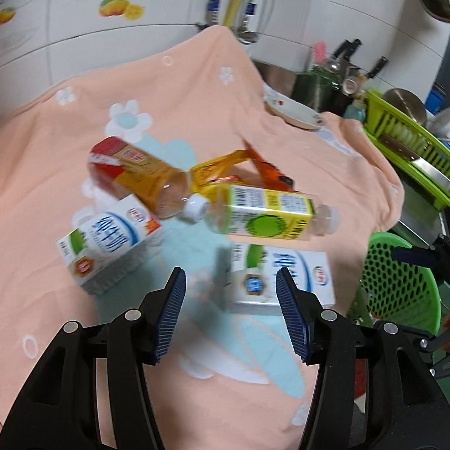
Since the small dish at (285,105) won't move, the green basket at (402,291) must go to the left in the image to meet it.
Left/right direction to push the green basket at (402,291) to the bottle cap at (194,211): left.
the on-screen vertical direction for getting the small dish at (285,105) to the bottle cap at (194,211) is down
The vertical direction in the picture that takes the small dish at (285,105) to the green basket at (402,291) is down.
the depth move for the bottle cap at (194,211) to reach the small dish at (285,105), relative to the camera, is farther
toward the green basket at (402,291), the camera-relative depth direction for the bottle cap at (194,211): farther
